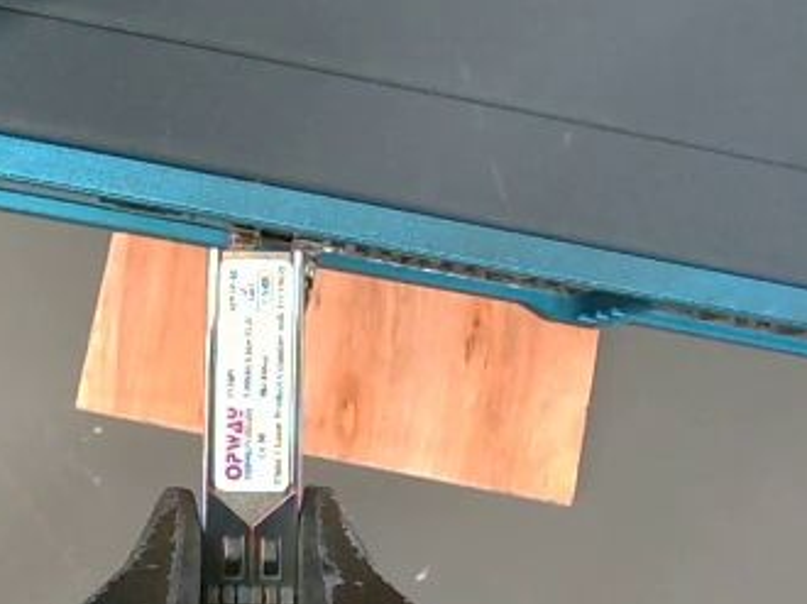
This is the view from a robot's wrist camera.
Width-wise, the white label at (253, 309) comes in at 0.4 inches.
